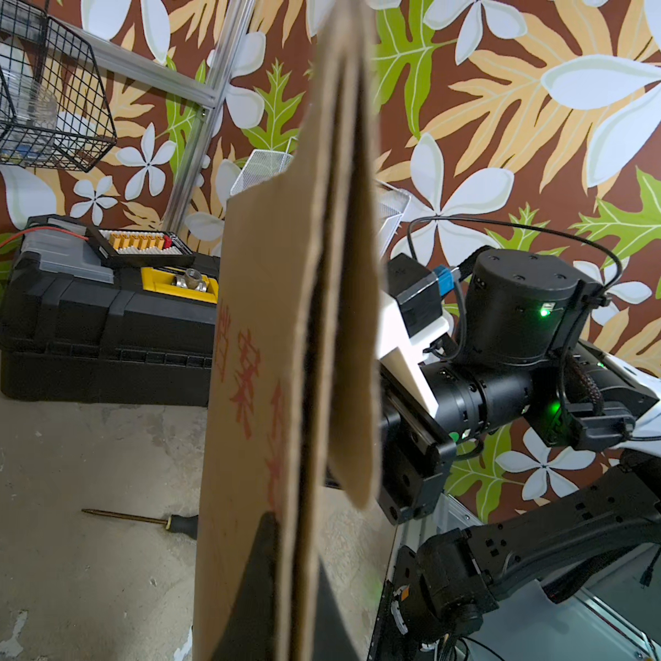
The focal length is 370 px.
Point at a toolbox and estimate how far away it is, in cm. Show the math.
Location: (101, 334)
Edge pixels: (96, 401), (114, 230)
Apparent size = √((114 - 96)² + (401 - 230)²) = 172 px
True size ≈ 22.8 cm
Depth = focal length · true size / apparent size = 370 · 22.8 / 172 = 49.0 cm
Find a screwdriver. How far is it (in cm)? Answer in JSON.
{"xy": [178, 524], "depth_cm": 45.0}
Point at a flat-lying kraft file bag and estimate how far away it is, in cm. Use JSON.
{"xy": [292, 418], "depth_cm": 7.4}
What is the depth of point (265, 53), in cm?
71.0
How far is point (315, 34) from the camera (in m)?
0.66
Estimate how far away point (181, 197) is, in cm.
84.9
